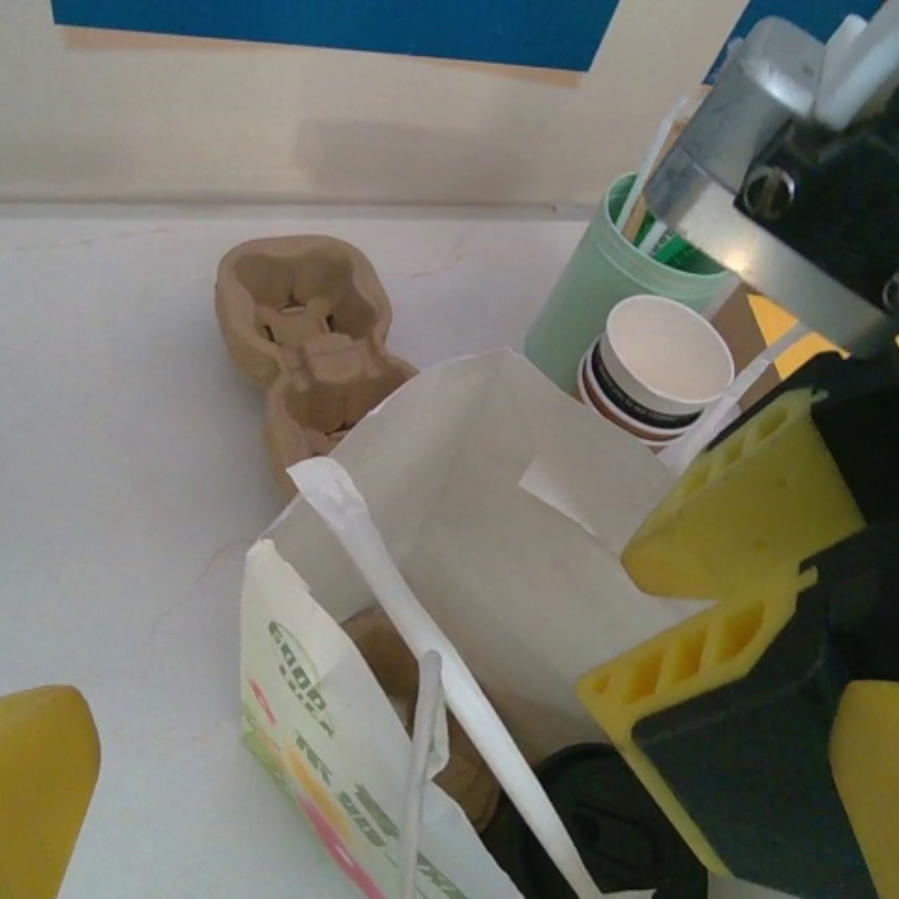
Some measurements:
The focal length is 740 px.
From the hand's current position, the bag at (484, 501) is to the right.
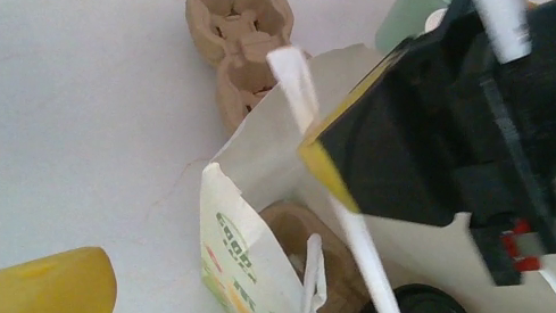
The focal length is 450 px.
From the hand's current position, the bag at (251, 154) is to the left.
